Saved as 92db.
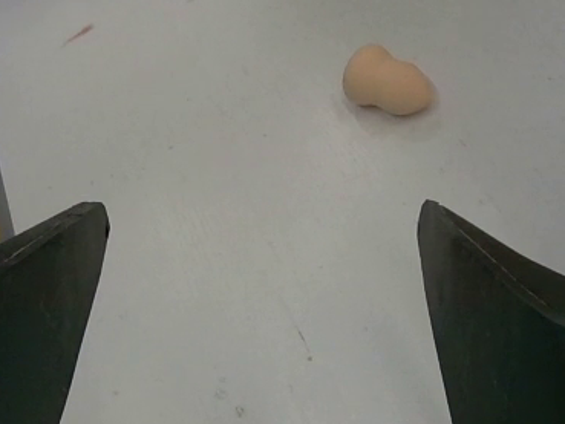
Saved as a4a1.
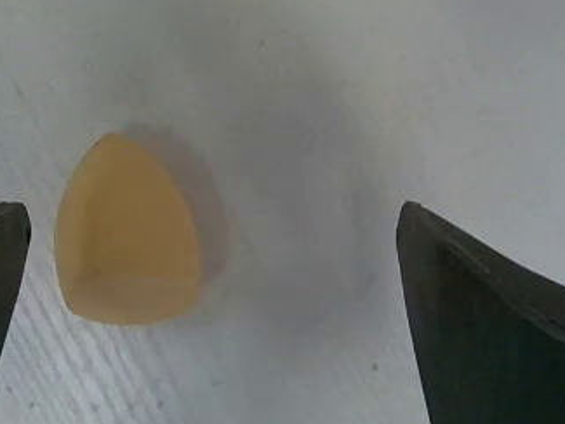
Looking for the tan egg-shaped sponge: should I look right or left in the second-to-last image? right
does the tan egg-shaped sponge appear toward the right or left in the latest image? left
